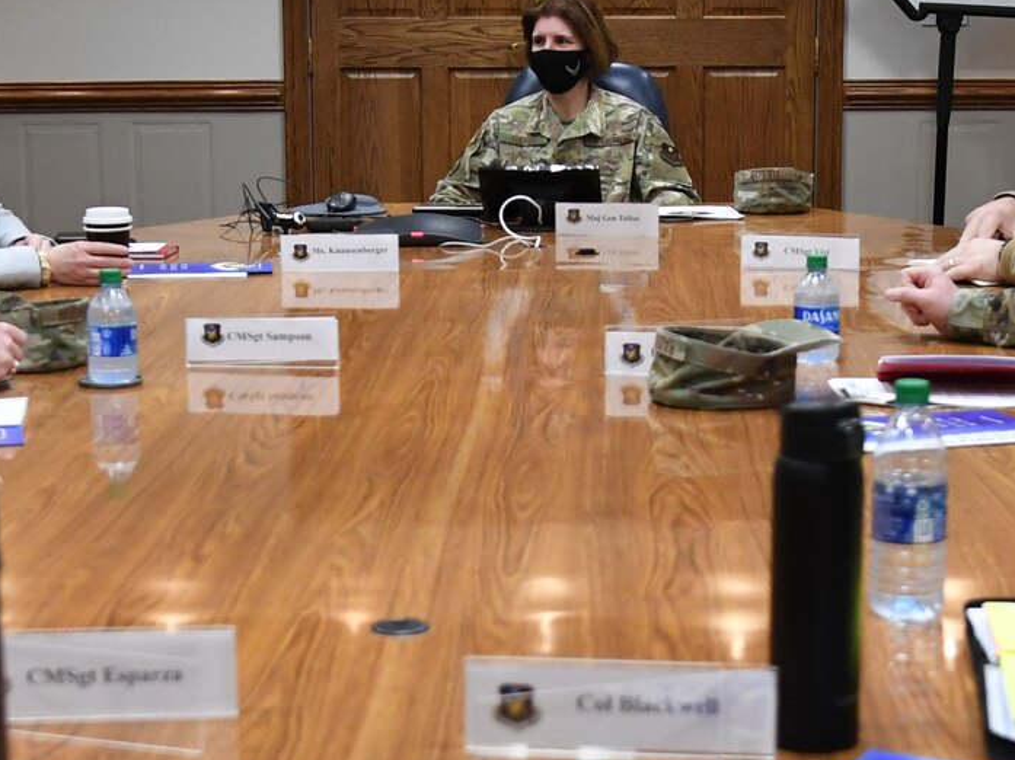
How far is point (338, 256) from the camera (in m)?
4.484
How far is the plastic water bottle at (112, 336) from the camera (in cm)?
326.4
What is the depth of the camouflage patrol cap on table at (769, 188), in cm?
548.8
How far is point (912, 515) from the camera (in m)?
2.104
